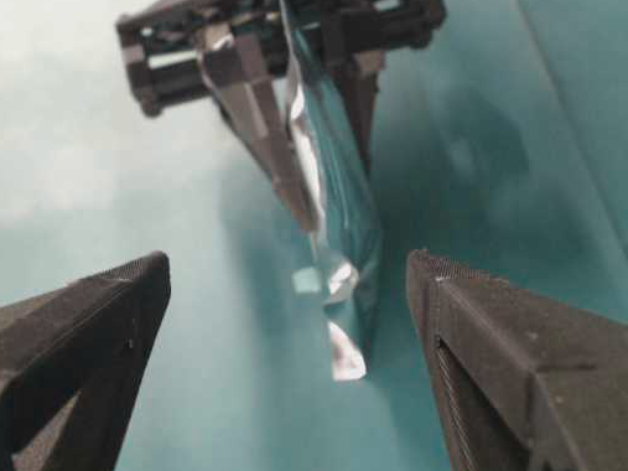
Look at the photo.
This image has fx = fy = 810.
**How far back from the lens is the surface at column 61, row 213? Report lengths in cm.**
45.4

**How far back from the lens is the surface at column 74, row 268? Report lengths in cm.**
43.5

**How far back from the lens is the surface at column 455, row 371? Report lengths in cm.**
12.7

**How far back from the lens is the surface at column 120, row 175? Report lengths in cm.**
45.8

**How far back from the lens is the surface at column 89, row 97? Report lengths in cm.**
49.1

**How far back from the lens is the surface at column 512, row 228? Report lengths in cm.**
39.3

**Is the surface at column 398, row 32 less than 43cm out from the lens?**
Yes

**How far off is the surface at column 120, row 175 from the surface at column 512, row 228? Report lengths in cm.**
21.9

